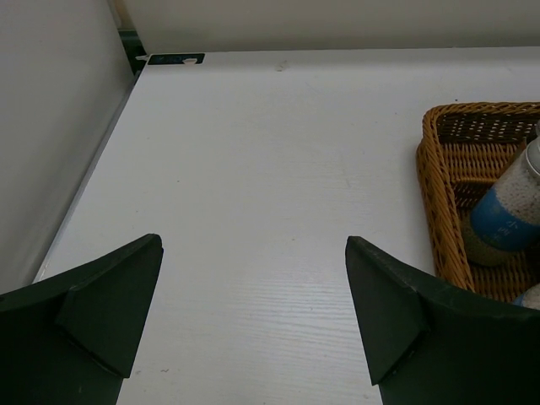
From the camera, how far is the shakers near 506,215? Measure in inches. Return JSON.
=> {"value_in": 11.4}
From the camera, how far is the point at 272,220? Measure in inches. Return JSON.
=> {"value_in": 16.5}
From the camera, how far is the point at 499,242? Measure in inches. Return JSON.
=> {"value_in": 12.4}
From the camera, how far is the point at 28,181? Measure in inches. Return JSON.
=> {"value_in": 17.3}
